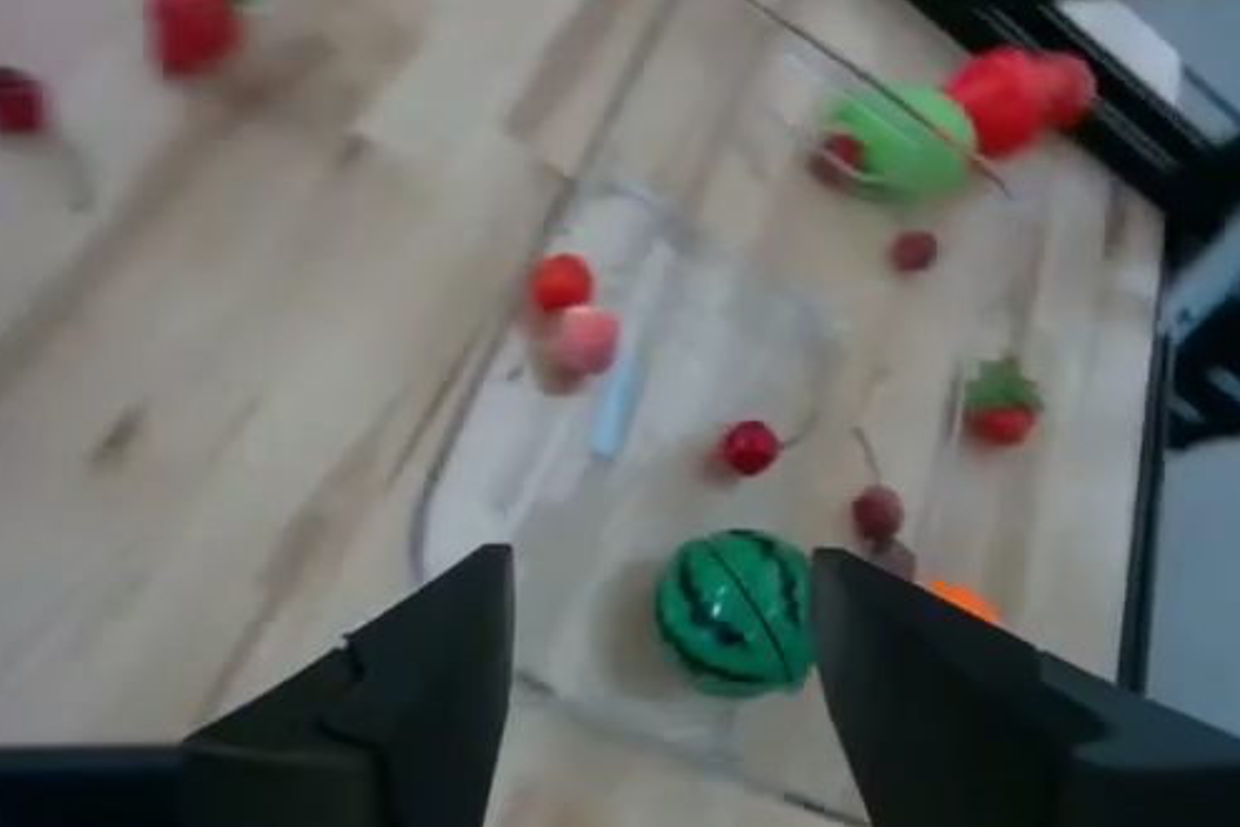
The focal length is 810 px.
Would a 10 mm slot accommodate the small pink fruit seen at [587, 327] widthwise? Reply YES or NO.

NO

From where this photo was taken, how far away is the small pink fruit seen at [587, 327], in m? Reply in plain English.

Seen from the camera, the small pink fruit seen at [587, 327] lies at a depth of 0.323 m.

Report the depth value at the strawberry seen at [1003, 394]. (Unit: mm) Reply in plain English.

The range from the camera to the strawberry seen at [1003, 394] is 405 mm.

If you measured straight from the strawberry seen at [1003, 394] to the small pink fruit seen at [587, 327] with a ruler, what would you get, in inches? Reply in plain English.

Straight-line distance, the strawberry seen at [1003, 394] to the small pink fruit seen at [587, 327]: 8.9 in.

